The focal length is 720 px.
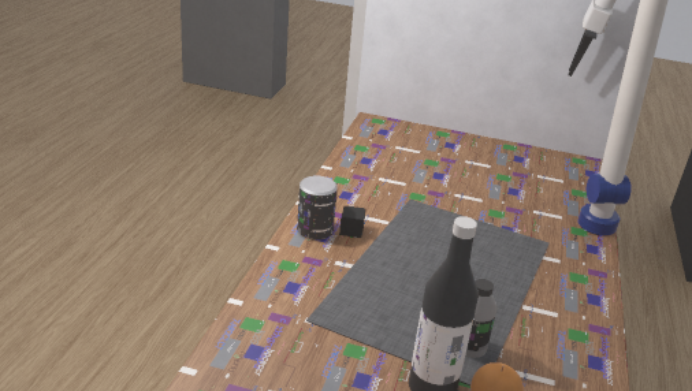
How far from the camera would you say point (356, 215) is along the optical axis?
4.740 feet

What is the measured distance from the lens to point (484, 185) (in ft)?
5.561

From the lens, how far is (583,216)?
1551 millimetres

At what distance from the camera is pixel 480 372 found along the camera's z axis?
1065 mm

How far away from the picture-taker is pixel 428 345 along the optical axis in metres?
1.035

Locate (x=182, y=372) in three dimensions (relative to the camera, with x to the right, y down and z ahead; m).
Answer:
(-0.249, 0.270, 1.099)

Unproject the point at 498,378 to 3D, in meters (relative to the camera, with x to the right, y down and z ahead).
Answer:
(0.222, 0.266, 1.046)

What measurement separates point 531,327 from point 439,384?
0.276 m

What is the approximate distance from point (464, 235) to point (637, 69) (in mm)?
677

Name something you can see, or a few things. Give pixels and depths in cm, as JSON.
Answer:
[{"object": "can", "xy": [316, 208], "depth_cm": 139.5}, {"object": "bottle", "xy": [446, 320], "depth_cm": 100.1}, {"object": "block", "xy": [352, 222], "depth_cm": 143.9}]

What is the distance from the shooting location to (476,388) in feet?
3.464

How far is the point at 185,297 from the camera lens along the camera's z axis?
8.240ft

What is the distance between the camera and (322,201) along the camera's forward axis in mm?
1388

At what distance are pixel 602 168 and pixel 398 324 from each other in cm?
59.4

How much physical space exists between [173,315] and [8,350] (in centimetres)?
50.3
